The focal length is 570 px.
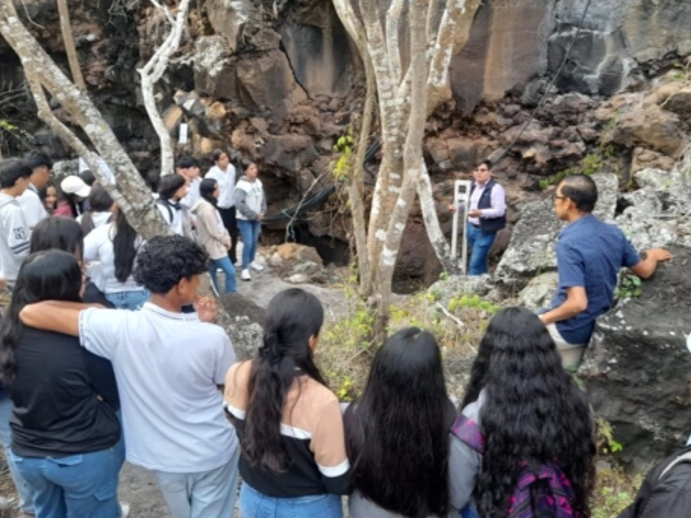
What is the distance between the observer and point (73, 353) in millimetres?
2459

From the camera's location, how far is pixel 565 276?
3.28 metres

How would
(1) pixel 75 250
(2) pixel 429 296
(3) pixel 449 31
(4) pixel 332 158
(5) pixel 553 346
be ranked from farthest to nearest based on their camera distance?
(4) pixel 332 158 → (2) pixel 429 296 → (3) pixel 449 31 → (1) pixel 75 250 → (5) pixel 553 346

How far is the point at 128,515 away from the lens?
142 inches

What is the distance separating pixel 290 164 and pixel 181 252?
30.9ft

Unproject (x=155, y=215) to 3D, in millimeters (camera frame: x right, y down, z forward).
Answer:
(-1378, -317, 4133)

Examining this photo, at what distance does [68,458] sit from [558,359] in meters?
2.07

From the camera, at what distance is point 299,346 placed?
2.11m

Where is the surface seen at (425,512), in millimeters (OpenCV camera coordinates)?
(294, 931, 2136)

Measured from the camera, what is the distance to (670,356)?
11.4ft

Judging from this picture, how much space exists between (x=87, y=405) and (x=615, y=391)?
3.07m

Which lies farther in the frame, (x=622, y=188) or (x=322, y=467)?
(x=622, y=188)

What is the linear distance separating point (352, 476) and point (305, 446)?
225 millimetres

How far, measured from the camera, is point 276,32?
10996 mm

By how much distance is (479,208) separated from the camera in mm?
7781

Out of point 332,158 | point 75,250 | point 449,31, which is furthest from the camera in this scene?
point 332,158

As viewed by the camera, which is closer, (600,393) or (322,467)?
(322,467)

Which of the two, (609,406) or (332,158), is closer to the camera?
(609,406)

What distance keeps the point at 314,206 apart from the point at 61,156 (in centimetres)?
781

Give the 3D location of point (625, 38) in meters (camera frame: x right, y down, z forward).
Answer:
(4.50, -3.55, 8.91)

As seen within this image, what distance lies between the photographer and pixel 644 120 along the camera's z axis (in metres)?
8.44

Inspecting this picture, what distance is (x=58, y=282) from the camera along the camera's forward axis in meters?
2.47

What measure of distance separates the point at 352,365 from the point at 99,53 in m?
13.5
